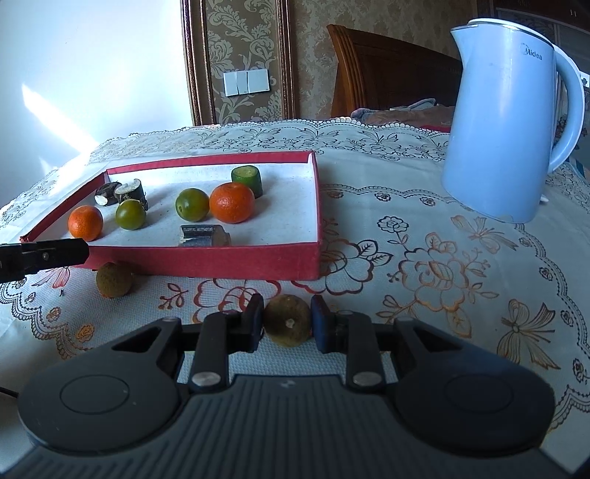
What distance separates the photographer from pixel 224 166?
33.6cm

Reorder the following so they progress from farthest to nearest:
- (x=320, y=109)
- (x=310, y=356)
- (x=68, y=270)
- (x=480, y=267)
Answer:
1. (x=320, y=109)
2. (x=68, y=270)
3. (x=480, y=267)
4. (x=310, y=356)

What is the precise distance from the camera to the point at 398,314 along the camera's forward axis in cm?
16.2

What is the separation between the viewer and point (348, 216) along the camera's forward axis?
259 mm

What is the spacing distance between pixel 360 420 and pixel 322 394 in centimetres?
1.1

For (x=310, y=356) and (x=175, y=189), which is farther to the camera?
(x=175, y=189)

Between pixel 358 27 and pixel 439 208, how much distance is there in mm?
1265

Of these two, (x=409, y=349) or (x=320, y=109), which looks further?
(x=320, y=109)

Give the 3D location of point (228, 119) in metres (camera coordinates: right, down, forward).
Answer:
(-0.209, -0.411, 0.918)

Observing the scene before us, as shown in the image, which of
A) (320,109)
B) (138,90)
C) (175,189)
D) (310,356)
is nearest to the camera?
(310,356)

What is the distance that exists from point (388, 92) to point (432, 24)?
0.88 metres

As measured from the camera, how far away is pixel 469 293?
167 mm

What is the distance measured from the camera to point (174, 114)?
32.80 inches

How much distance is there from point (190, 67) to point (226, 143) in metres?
0.48

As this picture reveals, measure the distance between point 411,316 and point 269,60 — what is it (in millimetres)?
1015

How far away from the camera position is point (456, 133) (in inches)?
10.76

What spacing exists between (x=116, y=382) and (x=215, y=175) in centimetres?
31.4

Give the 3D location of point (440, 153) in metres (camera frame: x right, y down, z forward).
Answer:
(0.273, -0.141, 0.418)

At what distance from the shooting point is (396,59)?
1.12 metres

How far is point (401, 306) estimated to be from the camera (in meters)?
0.17

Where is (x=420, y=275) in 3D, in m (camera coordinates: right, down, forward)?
(0.101, 0.032, 0.187)

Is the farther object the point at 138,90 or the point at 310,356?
the point at 138,90

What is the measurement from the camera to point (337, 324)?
0.09 m
